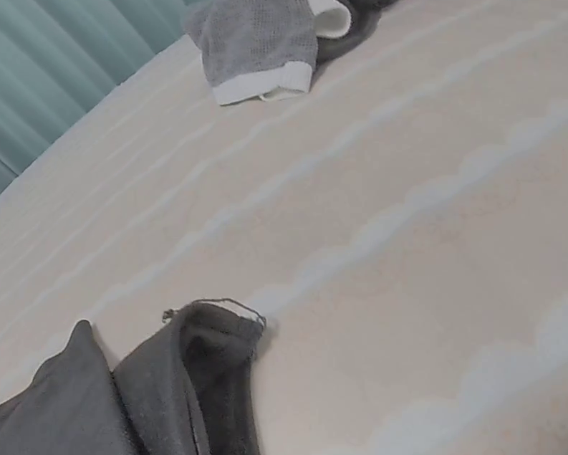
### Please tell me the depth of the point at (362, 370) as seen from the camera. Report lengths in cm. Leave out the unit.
11.6

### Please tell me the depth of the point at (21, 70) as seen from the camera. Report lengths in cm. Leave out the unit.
126.2

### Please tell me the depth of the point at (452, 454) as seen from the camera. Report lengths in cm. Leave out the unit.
8.6

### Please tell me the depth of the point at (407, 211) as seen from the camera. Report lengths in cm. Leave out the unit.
16.2

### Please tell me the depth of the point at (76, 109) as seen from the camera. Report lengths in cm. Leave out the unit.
141.1

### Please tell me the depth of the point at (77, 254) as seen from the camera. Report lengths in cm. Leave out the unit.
29.3

